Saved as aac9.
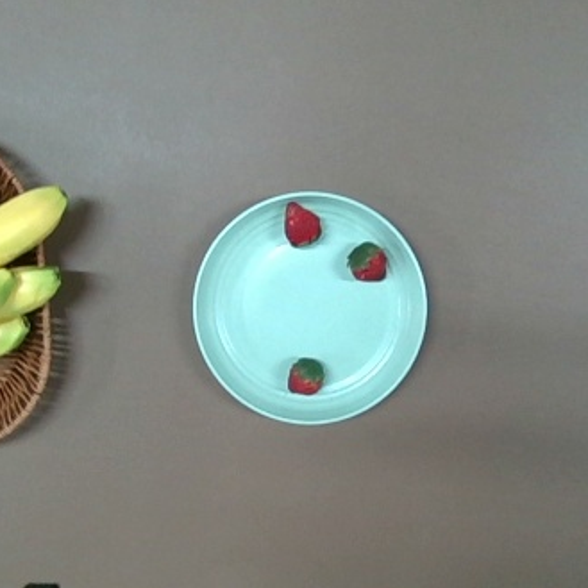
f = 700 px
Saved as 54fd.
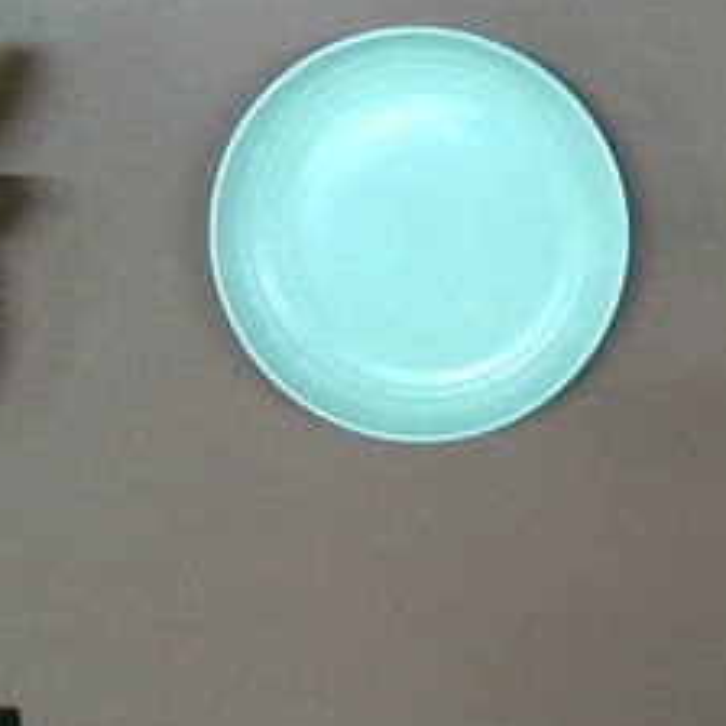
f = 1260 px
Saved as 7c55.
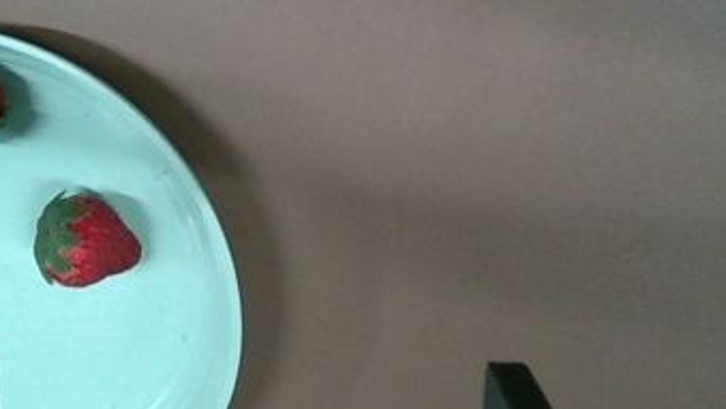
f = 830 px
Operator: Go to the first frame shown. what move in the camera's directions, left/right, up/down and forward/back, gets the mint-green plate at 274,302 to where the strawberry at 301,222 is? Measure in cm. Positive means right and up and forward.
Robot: 2.4, 6.2, -4.2
